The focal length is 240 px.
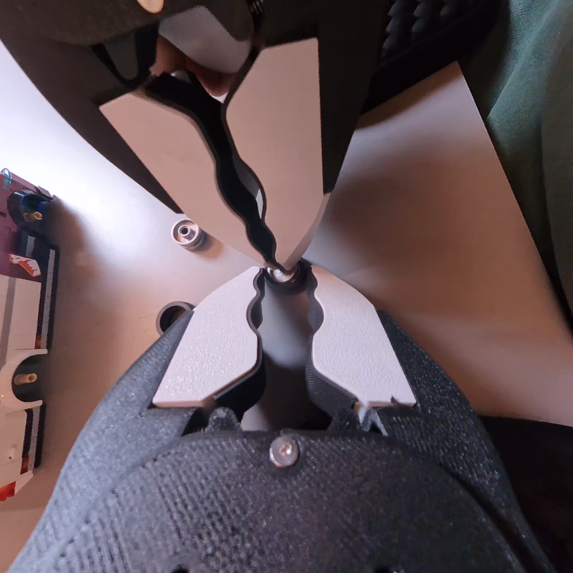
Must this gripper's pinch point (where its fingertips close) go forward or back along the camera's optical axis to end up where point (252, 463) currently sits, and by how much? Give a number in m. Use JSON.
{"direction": "back", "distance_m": 0.096}

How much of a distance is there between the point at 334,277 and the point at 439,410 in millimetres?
67

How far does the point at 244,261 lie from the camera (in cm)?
15.3

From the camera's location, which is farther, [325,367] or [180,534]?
[325,367]

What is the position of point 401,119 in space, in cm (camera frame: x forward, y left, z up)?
(16.5, -7.9, 11.5)

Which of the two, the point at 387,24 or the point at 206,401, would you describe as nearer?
the point at 206,401

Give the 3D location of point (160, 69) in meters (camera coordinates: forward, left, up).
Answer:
(0.078, 0.041, 0.071)

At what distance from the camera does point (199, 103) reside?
0.074 meters

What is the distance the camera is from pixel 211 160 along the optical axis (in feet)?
0.260

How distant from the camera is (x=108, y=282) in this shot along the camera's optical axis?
157 mm

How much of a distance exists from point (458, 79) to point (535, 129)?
0.068 meters

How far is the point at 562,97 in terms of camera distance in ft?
0.394

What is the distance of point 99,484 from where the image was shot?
1.89 inches

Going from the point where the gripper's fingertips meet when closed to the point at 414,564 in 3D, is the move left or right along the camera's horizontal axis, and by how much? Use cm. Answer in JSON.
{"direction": "right", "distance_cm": 2.0}

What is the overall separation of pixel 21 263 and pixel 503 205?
290 mm

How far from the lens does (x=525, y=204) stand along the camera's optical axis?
144 mm

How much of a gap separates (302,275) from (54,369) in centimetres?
16.2

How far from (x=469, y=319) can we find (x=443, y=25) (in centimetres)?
18.8

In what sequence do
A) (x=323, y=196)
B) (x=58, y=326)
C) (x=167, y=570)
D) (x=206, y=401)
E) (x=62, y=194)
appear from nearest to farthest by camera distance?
(x=167, y=570)
(x=206, y=401)
(x=323, y=196)
(x=58, y=326)
(x=62, y=194)

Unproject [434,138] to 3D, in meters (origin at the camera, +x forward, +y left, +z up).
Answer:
(0.160, -0.099, 0.098)

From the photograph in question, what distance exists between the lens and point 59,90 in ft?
0.218

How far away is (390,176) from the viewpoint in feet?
0.515

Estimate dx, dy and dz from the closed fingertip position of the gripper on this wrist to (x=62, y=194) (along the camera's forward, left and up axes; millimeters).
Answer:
(31, 163, 58)

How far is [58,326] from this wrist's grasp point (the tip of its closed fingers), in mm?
149

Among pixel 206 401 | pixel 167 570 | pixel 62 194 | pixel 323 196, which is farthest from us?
pixel 62 194

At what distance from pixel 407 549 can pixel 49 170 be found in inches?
10.87

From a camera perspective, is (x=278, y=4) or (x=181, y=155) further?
(x=181, y=155)
